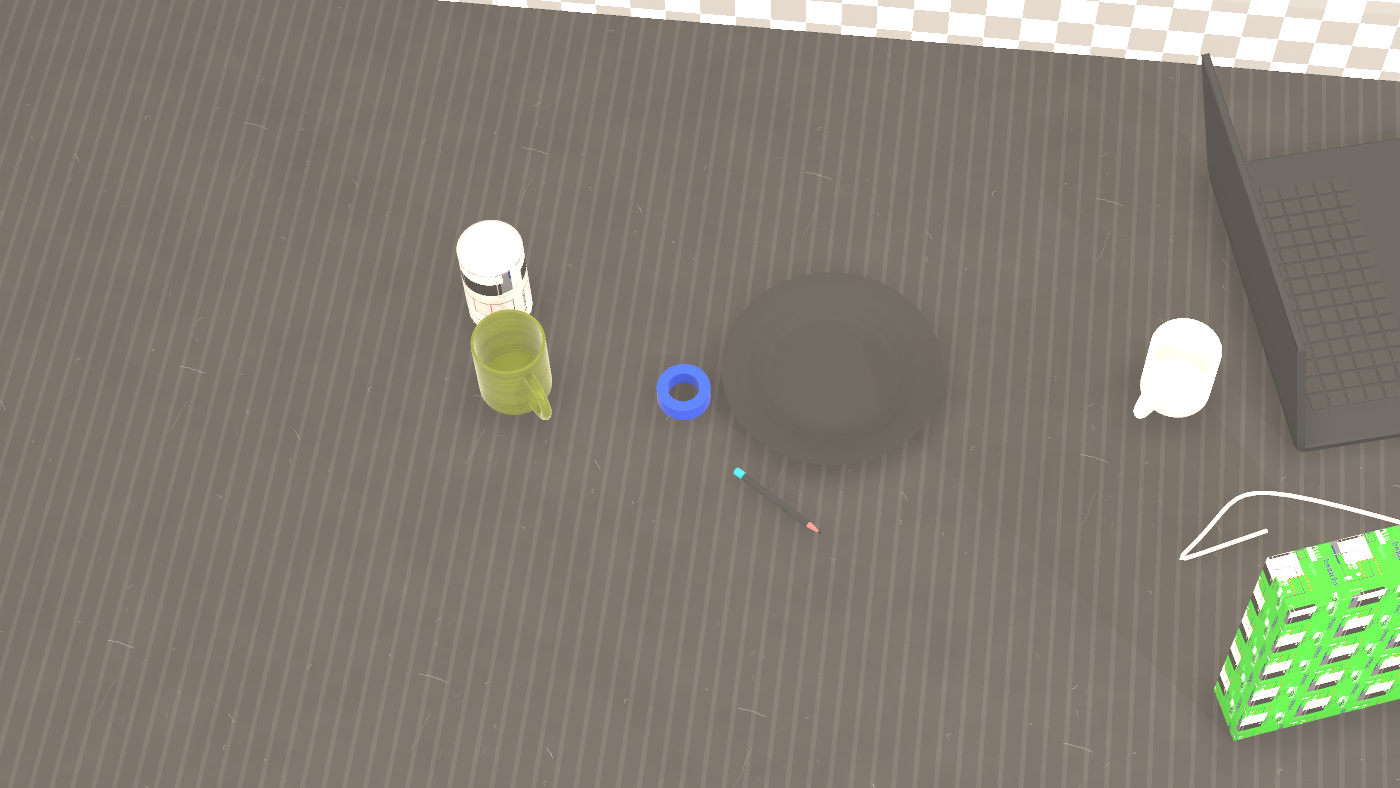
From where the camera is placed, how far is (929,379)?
8.127 feet

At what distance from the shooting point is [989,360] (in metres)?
2.505

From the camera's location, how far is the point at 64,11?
9.036 ft

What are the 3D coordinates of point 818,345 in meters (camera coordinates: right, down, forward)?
(0.121, -0.049, 2.514)

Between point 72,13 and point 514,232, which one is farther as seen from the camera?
point 72,13

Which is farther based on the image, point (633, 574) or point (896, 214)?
point (896, 214)

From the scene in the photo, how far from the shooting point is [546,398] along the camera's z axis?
2423mm

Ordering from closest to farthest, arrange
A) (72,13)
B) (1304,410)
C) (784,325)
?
(1304,410) → (784,325) → (72,13)

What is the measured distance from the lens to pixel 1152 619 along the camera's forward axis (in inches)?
92.97

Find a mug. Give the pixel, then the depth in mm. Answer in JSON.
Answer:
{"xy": [1179, 369], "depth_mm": 2489}

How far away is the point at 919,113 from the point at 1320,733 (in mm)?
791

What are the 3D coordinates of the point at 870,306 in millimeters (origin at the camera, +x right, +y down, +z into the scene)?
(175, -90, 2526)

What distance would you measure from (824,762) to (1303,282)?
0.715 metres

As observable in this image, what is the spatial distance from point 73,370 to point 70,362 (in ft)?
0.034

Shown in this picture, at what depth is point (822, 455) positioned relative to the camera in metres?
2.438

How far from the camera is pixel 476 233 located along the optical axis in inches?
96.48

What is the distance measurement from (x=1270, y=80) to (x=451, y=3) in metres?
0.902

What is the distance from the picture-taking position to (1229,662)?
2252mm
